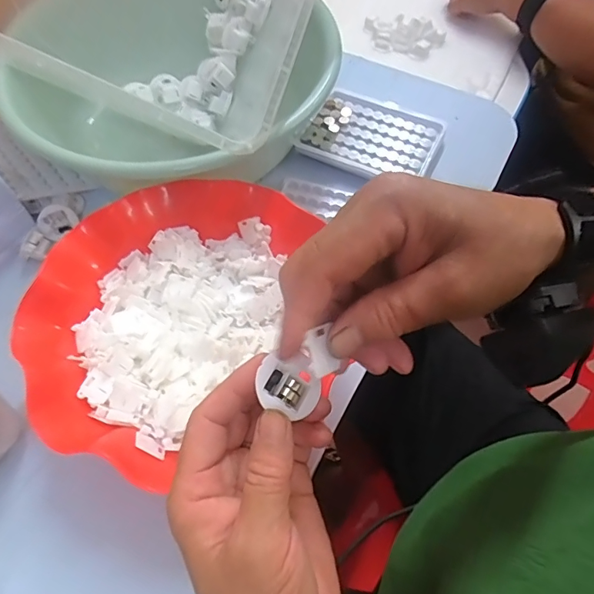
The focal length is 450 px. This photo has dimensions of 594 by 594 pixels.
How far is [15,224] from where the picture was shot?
1.281 ft

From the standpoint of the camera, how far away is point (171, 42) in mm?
439

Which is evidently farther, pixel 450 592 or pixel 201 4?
pixel 201 4

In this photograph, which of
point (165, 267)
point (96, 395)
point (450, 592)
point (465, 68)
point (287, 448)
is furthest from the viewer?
point (465, 68)

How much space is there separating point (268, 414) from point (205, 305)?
0.17 meters

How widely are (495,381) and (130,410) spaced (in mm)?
298

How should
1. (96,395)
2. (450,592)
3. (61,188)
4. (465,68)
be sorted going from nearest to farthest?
1. (450,592)
2. (96,395)
3. (61,188)
4. (465,68)

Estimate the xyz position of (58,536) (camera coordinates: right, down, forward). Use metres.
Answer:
(-0.158, 0.159, 0.297)

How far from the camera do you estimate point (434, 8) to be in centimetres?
73.5

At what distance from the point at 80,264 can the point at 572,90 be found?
2.315 feet

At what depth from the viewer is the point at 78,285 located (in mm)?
335

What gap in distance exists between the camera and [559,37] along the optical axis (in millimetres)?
548

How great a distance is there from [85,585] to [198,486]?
0.16 meters

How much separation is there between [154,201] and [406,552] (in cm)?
33.9

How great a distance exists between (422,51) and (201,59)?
341 mm

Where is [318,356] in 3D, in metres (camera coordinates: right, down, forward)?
(0.009, 0.025, 0.184)

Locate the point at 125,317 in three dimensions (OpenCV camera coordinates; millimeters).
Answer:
(-125, 15, 326)

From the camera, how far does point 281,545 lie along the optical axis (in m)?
0.18

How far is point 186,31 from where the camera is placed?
0.43 m

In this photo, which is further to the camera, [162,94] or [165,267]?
[162,94]

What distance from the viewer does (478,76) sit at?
24.08 inches

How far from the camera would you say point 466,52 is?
63.5cm

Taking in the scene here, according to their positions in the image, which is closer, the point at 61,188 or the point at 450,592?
the point at 450,592
